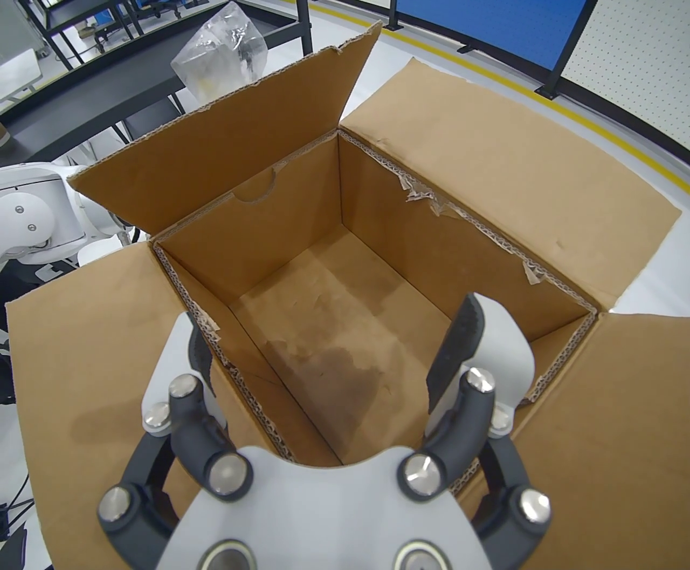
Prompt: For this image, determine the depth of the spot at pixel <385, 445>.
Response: Approx. 28.1 cm

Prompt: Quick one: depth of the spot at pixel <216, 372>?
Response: Approx. 17.5 cm

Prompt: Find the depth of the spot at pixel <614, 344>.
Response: Approx. 15.6 cm

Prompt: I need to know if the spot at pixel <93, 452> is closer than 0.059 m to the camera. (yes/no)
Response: No

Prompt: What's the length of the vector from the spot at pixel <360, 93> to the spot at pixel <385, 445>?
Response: Approx. 195.0 cm

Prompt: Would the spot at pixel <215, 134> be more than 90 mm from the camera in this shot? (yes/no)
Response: Yes

